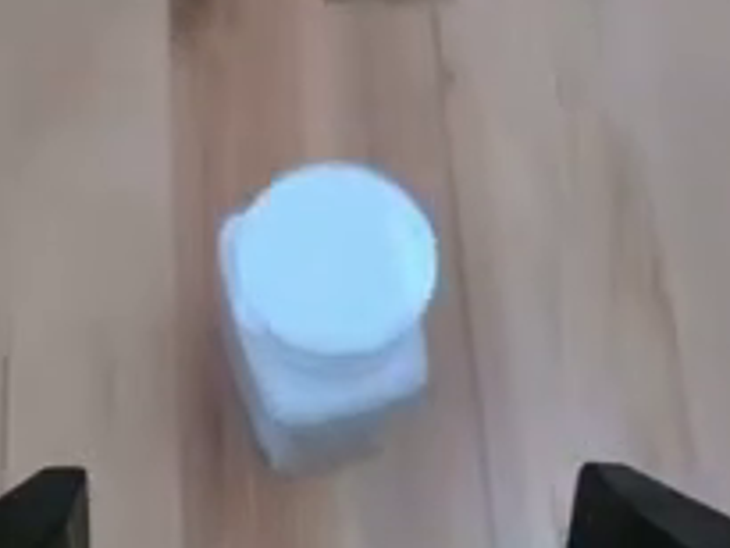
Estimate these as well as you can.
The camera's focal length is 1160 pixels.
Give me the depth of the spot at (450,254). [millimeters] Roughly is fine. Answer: 321 mm
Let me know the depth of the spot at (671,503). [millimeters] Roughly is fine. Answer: 98 mm
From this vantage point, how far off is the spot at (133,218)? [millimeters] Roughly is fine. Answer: 313 mm
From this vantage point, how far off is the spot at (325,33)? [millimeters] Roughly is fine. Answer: 342 mm
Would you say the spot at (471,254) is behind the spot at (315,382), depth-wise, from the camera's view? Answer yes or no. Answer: yes
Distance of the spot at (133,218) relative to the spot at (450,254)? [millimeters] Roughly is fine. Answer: 87 mm
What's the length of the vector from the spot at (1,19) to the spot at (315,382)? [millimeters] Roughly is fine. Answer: 168 mm
